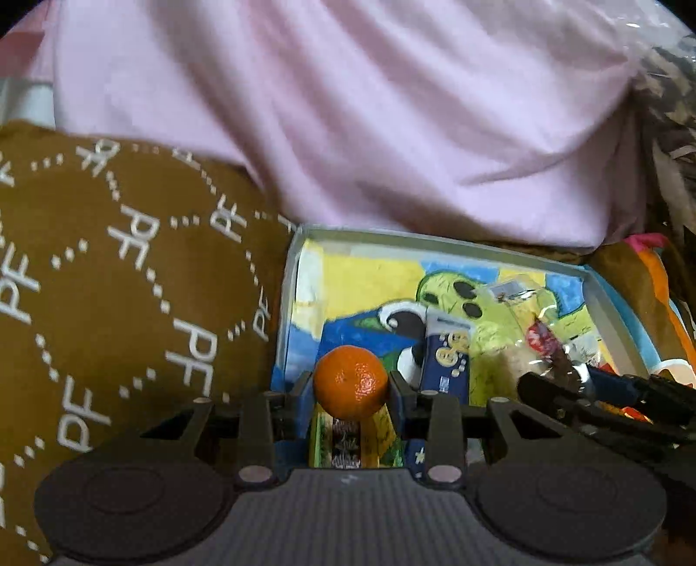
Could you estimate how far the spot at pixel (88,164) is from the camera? 0.133 meters
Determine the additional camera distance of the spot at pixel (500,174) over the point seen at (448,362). 0.088 meters
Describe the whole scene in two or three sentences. A black gripper holds a round orange fruit between its two fingers. Beyond it is an open container with a bright cartoon-like pattern and several packaged items inside. Brown printed fabric and a pink cloth surround the container.
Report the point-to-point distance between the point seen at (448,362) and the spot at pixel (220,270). 0.161 meters
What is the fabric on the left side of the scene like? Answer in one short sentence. It is brown fabric with white letters and dotted lines printed on it.
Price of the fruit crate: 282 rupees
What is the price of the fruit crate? 282 rupees
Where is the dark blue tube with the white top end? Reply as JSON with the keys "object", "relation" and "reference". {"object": "dark blue tube", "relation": "in", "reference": "box with a colourful painted inside"}
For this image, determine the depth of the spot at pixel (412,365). 0.229 meters
